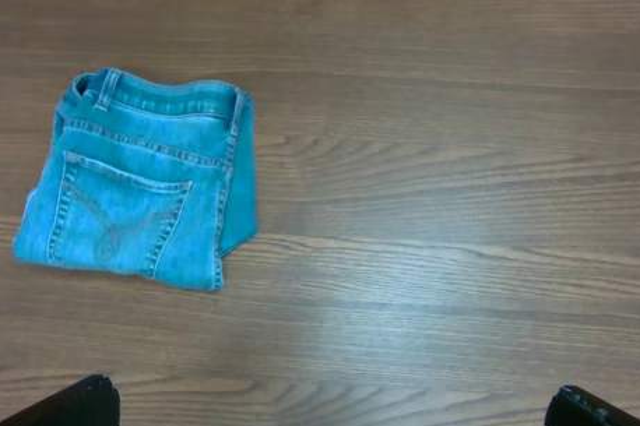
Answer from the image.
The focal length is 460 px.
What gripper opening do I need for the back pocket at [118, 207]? Approximately 0.119 metres
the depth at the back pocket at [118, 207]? Approximately 0.480 metres
